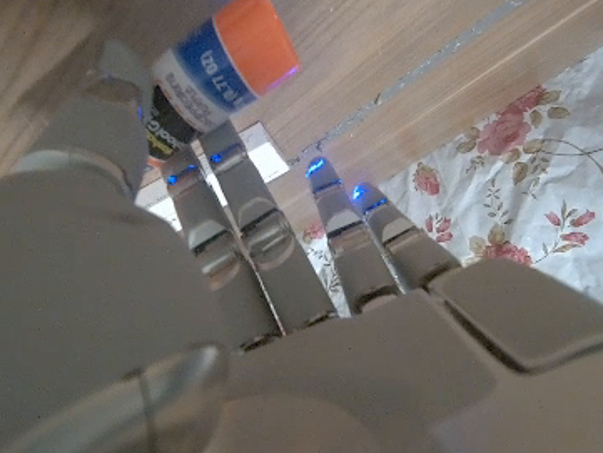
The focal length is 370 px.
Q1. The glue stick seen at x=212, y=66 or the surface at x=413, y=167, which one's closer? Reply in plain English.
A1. The glue stick seen at x=212, y=66, by the look of it.

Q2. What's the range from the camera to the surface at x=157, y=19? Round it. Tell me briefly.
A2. Close to 14 centimetres.

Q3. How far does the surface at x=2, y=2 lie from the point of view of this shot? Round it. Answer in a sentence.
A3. I'd estimate 12 centimetres.

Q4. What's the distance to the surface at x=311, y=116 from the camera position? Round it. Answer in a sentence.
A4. The camera is 27 centimetres from the surface at x=311, y=116.

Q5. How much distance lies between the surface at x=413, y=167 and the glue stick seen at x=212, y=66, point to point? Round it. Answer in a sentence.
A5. That's roughly 46 centimetres.

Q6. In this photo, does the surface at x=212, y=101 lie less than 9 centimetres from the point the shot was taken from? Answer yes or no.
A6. no

